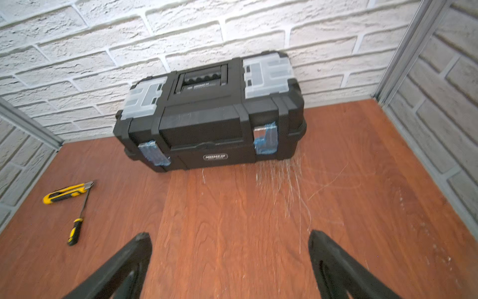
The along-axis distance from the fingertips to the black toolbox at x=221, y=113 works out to 24.3 cm.
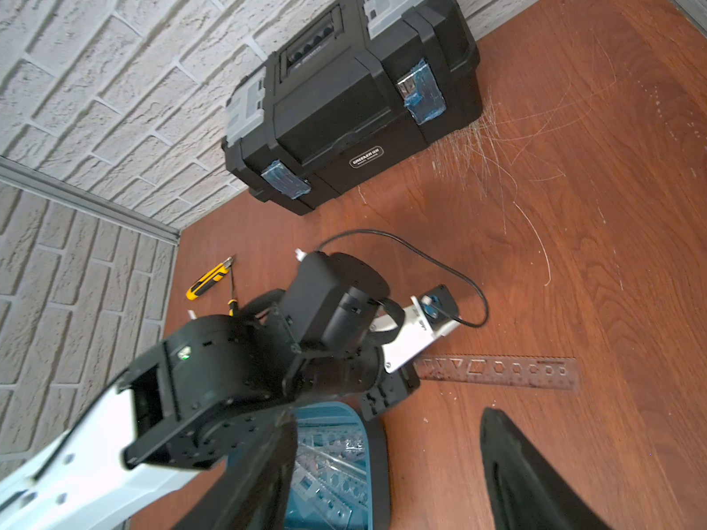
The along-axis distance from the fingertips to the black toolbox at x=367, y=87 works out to 37.5 cm.
